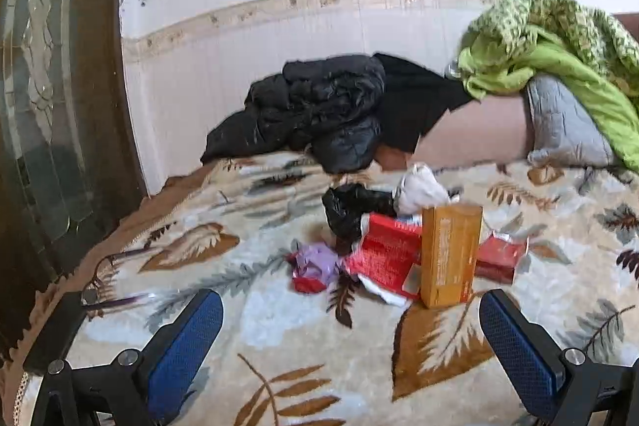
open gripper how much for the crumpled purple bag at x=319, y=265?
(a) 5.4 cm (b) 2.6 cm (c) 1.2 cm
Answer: a
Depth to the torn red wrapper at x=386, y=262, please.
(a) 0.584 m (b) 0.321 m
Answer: b
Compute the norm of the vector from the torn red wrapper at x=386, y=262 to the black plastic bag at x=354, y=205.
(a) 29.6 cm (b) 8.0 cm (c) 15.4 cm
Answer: b
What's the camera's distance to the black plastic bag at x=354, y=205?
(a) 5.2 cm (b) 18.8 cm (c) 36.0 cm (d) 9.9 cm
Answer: c
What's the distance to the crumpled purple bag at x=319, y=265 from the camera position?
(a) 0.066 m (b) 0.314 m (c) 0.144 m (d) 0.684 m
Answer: b
